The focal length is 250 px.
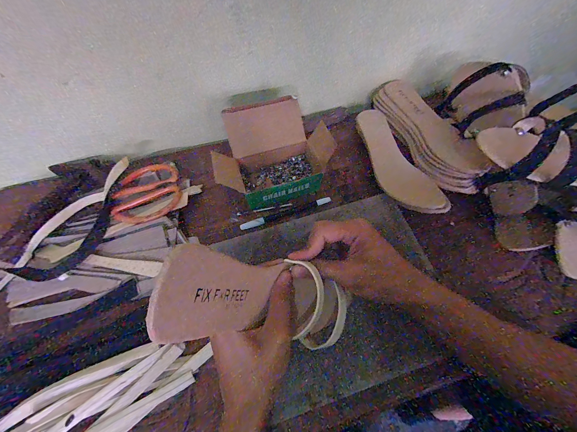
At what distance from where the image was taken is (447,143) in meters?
0.392

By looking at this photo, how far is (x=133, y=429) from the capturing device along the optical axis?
25.9cm

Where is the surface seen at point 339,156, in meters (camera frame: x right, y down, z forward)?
(0.087, -0.101, 0.417)

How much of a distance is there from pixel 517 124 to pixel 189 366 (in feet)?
1.649

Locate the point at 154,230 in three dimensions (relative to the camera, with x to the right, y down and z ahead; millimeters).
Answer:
(-183, 20, 335)

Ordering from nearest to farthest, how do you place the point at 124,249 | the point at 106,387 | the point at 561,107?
1. the point at 106,387
2. the point at 124,249
3. the point at 561,107

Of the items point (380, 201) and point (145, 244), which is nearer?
point (145, 244)

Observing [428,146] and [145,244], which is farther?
[428,146]

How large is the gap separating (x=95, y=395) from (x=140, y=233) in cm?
18.2

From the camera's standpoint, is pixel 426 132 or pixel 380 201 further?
pixel 426 132

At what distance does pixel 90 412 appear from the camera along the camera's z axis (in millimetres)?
258

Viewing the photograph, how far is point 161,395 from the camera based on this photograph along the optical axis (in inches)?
10.72

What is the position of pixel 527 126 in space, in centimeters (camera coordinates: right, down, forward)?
(30.7, -11.5, 31.6)

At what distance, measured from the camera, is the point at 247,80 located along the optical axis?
42.3 centimetres

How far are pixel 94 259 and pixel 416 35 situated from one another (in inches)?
23.46

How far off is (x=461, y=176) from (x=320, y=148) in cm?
21.7

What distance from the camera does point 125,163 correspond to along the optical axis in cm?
35.9

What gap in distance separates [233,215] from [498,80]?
0.427m

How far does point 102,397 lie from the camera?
0.263 m

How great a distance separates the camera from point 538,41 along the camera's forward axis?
1.165 feet

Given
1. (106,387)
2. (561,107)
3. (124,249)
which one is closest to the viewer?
(106,387)

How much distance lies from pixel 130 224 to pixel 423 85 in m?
0.527

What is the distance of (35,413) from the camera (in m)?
0.251
